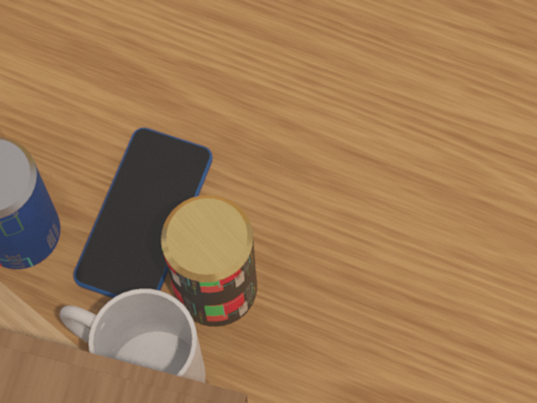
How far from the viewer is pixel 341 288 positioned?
3.692ft

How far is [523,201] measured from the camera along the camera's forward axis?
1.149 metres

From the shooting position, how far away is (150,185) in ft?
3.779

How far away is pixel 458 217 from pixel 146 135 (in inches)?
10.39

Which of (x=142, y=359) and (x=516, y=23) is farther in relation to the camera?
(x=516, y=23)

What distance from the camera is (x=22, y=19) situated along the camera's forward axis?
1.219 meters

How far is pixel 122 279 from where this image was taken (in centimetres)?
112.3

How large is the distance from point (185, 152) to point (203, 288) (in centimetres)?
17.6

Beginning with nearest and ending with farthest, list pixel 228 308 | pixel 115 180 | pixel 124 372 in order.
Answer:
pixel 124 372, pixel 228 308, pixel 115 180

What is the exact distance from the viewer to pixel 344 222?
114.6 cm

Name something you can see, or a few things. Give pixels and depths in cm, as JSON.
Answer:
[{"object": "mug", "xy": [142, 332], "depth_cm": 110.5}, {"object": "can", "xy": [211, 259], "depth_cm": 100.7}]

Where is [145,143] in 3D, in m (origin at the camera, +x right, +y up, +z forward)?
(-0.101, 0.047, 1.165)

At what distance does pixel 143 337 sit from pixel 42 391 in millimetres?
238

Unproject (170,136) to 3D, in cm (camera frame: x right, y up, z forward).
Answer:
(-8.1, 5.4, 116.8)

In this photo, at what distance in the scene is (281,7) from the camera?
47.97 inches

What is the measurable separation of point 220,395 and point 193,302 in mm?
198

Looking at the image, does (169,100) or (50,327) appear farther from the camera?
(169,100)

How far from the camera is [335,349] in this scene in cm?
110.7
